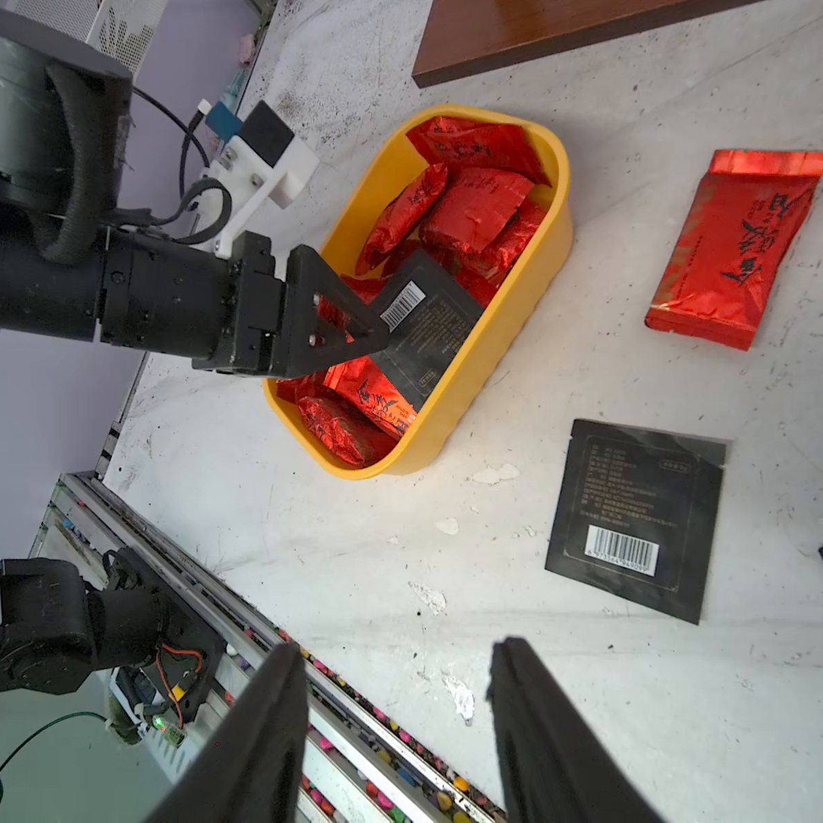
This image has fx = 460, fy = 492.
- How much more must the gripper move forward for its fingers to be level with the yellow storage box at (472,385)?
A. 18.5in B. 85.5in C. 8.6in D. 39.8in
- C
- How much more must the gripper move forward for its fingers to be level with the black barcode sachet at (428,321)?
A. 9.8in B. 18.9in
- A
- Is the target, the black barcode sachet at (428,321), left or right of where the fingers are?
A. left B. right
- B
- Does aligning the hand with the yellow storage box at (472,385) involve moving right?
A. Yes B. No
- A
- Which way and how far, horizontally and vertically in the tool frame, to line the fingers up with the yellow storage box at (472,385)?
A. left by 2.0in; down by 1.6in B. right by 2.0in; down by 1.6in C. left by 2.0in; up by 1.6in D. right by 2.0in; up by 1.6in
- B
